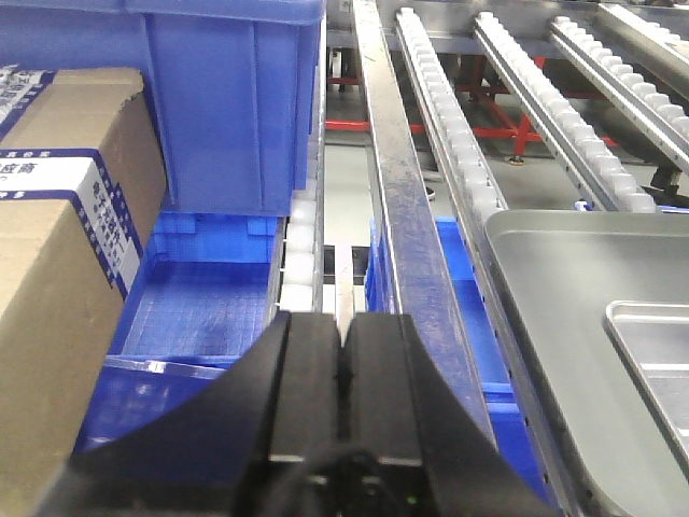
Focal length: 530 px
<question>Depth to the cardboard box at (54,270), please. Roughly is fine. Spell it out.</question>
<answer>Twenty-four centimetres.</answer>
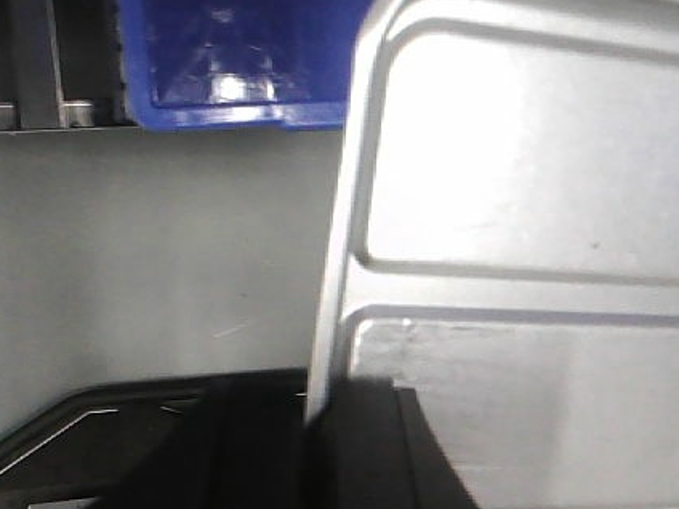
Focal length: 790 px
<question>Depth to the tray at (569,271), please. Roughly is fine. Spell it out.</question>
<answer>Fifteen centimetres.</answer>
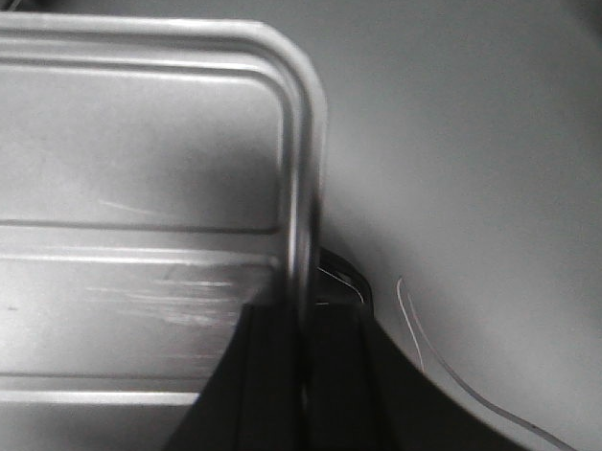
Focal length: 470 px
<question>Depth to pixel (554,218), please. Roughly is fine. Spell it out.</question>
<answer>Ninety-seven centimetres.</answer>
